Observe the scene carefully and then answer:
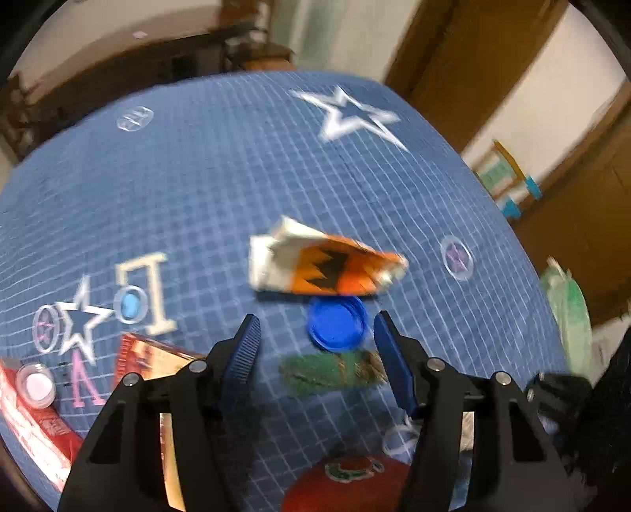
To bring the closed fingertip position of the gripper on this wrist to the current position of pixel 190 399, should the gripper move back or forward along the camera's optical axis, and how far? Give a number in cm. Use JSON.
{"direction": "back", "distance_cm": 7.3}

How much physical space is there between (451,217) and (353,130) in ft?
0.479

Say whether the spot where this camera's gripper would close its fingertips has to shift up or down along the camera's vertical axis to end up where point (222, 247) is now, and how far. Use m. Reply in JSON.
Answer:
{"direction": "up", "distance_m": 0.044}

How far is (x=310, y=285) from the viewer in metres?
0.143

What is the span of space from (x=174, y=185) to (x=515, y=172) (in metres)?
1.452

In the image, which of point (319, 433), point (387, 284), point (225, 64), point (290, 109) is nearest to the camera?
point (319, 433)

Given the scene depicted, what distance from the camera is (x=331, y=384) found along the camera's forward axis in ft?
0.445

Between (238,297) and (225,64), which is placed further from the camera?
(225,64)

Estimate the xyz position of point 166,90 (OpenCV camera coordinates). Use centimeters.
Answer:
(-21.1, -23.8, 22.5)

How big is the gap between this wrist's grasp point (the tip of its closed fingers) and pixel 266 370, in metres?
0.043

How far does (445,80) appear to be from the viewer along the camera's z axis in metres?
1.247

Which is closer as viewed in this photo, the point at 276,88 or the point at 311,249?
the point at 311,249

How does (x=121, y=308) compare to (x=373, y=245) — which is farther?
(x=373, y=245)

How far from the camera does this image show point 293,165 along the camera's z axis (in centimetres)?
20.4

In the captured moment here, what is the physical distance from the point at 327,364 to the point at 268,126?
0.743 feet

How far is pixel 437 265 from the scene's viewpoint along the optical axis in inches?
7.64

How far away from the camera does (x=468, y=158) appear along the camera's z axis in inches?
46.72

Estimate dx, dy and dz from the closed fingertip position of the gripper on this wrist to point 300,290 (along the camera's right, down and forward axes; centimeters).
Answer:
(-1.0, -1.7, 1.3)

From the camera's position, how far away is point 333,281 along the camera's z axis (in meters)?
0.145

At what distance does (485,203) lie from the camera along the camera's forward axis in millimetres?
261

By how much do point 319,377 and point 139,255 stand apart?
15.0 centimetres

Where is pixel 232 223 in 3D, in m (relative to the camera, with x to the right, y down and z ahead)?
(-0.061, -0.027, 0.167)

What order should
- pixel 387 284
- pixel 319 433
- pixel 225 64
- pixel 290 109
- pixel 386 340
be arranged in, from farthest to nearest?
1. pixel 225 64
2. pixel 290 109
3. pixel 387 284
4. pixel 319 433
5. pixel 386 340

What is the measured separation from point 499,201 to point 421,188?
1295 millimetres

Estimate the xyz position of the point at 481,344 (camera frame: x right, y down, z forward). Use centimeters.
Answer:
(14.6, 7.5, 17.2)

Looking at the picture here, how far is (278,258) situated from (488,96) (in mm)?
1785

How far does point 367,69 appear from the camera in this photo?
1.561 metres
